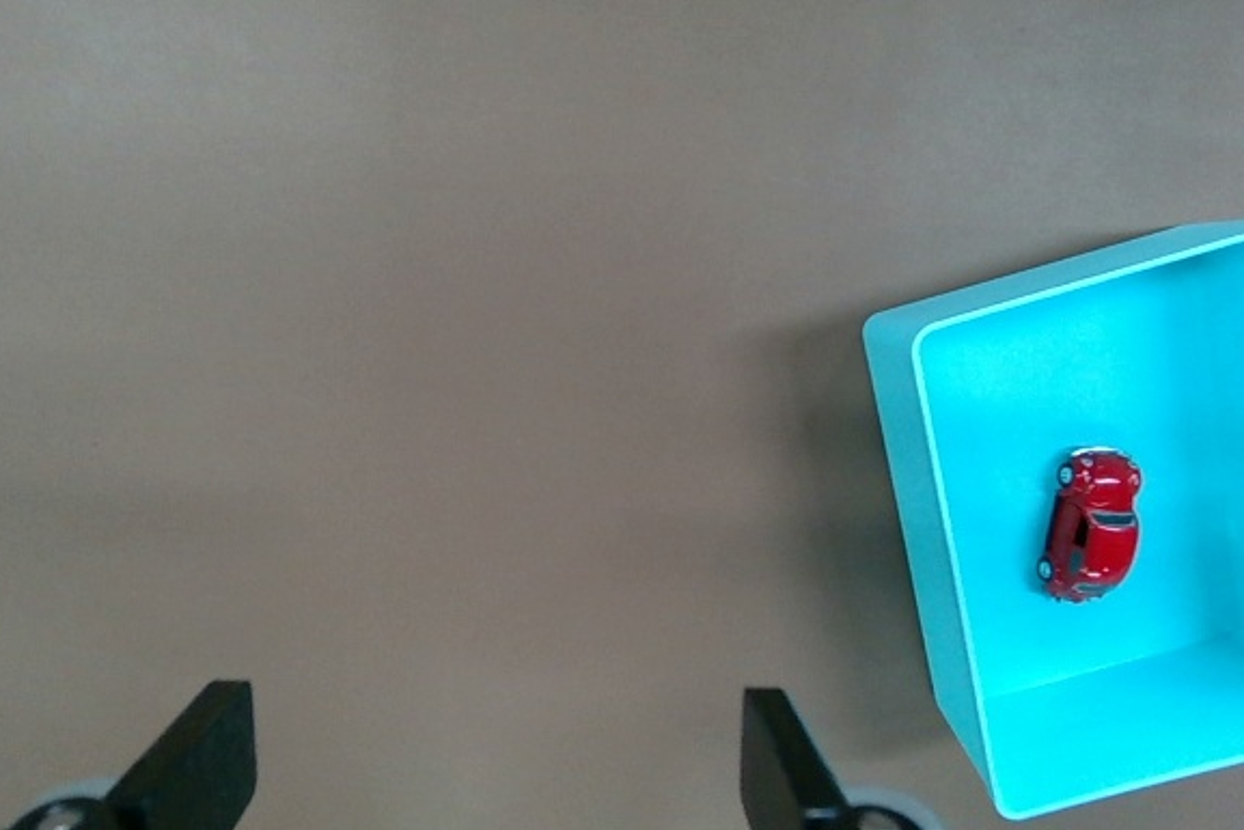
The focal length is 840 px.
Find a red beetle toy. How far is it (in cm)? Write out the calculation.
Location: (1092, 520)
Endpoints: (1078, 602), (1112, 451)
Size in the image = sqrt((1112 - 1078)**2 + (602 - 451)**2) = 155 px
Real size ~ 10.6 cm
Distance from the camera = focal length * real size / size in the image = 840 * 10.6 / 155 = 57.4 cm
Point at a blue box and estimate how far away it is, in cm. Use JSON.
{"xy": [921, 507], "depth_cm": 51.0}
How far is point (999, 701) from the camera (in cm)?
59.9
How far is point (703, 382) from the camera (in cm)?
54.7
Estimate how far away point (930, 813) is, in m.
0.629
